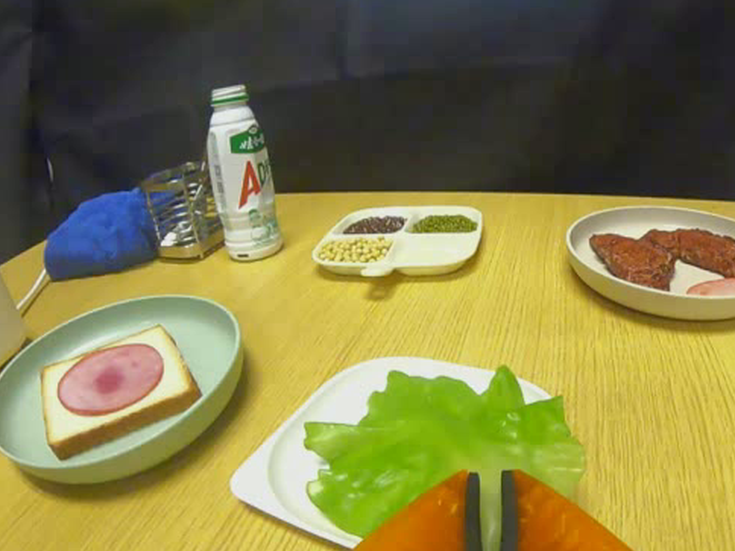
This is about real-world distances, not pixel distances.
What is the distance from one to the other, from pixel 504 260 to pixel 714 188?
1.272 feet

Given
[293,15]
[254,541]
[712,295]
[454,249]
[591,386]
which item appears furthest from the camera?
[293,15]

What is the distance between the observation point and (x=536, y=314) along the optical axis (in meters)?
0.362

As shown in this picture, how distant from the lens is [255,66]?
0.732 m

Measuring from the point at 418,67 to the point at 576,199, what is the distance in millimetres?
305

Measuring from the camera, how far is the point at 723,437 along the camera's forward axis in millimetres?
201

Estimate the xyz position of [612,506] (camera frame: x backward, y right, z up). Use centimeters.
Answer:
(-18.3, 10.4, -12.2)

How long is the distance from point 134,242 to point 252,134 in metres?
0.211

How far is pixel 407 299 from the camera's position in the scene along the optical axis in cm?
41.8

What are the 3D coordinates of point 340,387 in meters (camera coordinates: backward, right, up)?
(-0.299, -0.018, -0.078)

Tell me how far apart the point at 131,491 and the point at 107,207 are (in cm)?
51.8

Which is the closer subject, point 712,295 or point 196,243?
point 712,295

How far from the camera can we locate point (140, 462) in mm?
236

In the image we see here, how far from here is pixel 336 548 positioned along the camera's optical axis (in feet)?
0.632

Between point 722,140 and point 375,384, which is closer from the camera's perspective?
point 375,384

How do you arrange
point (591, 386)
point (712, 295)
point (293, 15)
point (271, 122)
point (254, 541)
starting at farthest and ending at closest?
point (271, 122) > point (293, 15) > point (712, 295) > point (591, 386) > point (254, 541)

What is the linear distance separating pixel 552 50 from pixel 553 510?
2.091 ft

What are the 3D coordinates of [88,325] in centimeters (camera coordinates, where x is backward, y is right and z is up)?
(-38.6, -25.0, -4.7)

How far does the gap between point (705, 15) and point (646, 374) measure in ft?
1.891

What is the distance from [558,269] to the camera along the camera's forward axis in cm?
43.0

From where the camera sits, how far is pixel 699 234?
0.405 m

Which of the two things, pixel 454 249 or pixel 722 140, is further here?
pixel 722 140

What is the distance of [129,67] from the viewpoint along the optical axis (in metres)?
0.829
